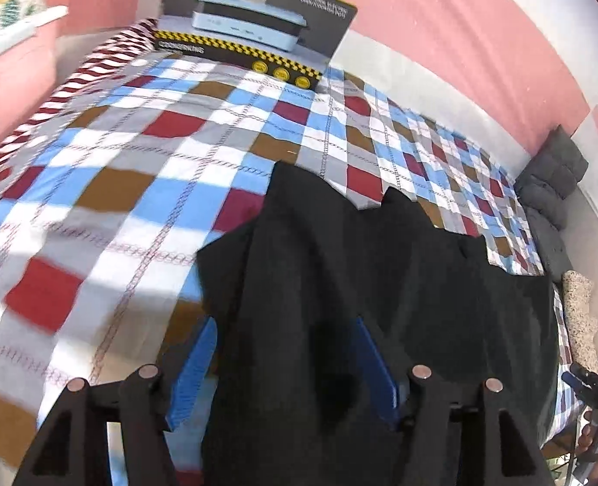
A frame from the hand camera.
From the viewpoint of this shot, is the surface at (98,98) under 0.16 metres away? no
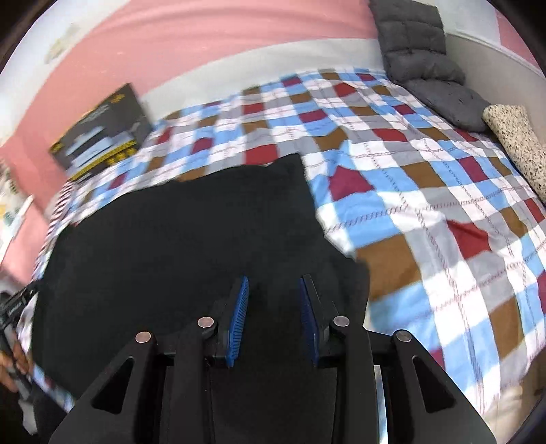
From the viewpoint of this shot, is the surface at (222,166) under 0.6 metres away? yes
